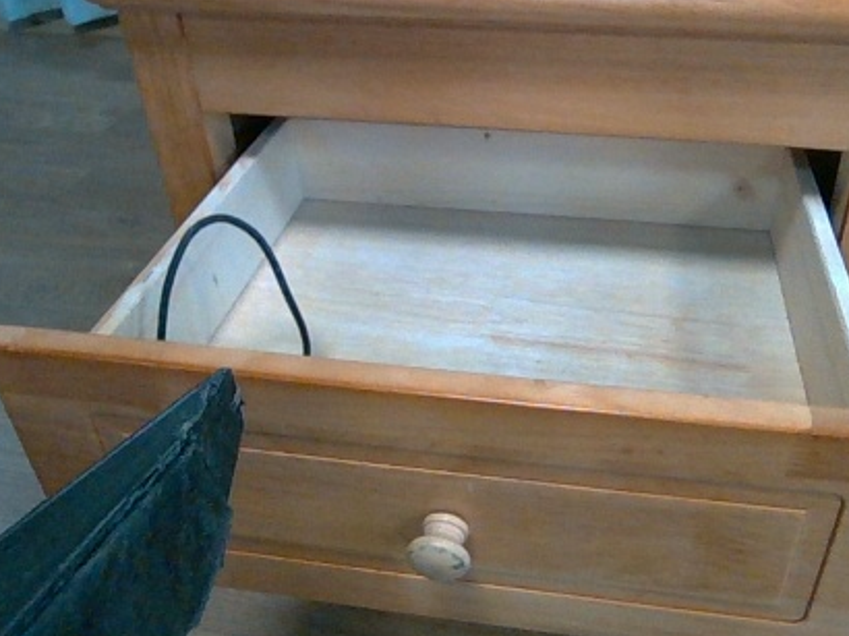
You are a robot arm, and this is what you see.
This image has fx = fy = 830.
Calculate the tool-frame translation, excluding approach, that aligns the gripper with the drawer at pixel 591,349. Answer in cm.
Right 4.3 cm, then down 23.4 cm

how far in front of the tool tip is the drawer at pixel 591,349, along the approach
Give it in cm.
About 28.8 cm

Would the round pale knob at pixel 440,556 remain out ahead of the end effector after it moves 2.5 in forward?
Yes

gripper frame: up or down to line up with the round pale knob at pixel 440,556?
Down

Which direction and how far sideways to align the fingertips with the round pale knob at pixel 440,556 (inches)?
Left 1.2 in

